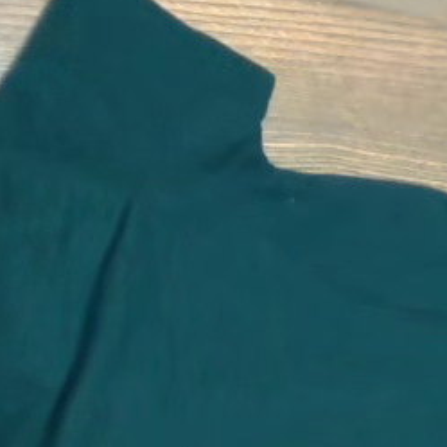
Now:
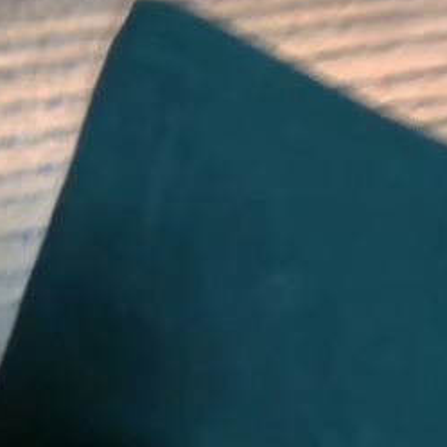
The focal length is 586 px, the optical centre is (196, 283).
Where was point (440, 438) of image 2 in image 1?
[161, 115]
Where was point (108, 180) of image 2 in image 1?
[61, 7]
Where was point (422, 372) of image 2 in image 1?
[159, 94]
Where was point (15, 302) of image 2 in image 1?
[26, 35]
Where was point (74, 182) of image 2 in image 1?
[49, 4]
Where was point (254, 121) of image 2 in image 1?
[115, 1]
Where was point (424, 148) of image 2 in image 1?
[179, 26]
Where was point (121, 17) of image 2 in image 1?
out of view
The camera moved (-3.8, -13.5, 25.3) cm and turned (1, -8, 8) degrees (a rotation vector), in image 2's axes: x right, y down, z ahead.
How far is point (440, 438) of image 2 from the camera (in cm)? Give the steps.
Match in image 1: (161, 115)
Lens distortion: small
Corrected for the turn = (161, 115) rotated by (-1, 8, -8) degrees = (220, 127)
Parallax in y = 127 − 438 = -311 px
Pixels from centre = 127 − 283 = -156 px
Depth = (focal length × move down − pixels from centre × move ahead) ÷ parallax = (586 × (-13.5) − (-156) × 25.3) ÷ (-311) = (-7911 − (-3946.8)) ÷ (-311) = -3964.2 ÷ (-311) = 12.7 cm
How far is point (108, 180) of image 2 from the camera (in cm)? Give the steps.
Match in image 1: (61, 7)
Lens distortion: small
Corrected for the turn = (61, 7) rotated by (-1, 8, -8) degrees = (111, 41)
Parallax in y = 41 − 180 = -139 px
Pixels from centre = 41 − 283 = -242 px
Depth = (focal length × move down − pixels from centre × move ahead) ÷ parallax = (586 × (-13.5) − (-242) × 25.3) ÷ (-139) = (-7911 − (-6122.6)) ÷ (-139) = -1788.4 ÷ (-139) = 12.9 cm
